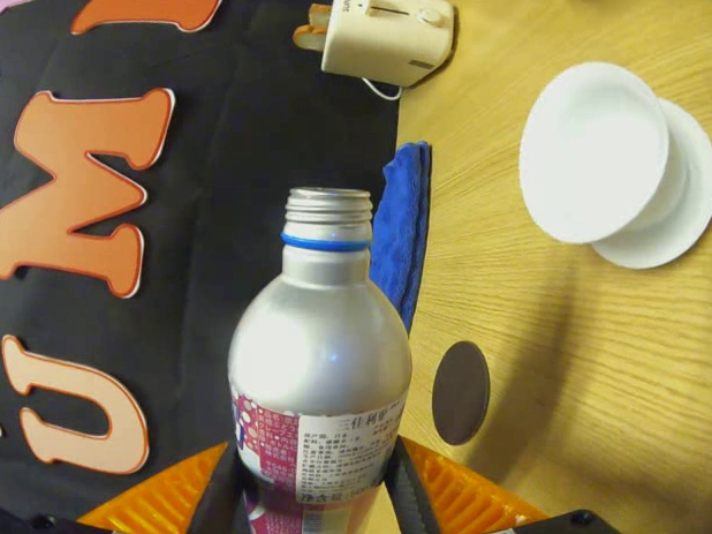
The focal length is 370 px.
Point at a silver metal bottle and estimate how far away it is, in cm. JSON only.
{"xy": [319, 370], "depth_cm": 9.5}
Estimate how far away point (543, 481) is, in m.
0.140
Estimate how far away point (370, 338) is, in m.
0.099
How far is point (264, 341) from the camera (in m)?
0.101
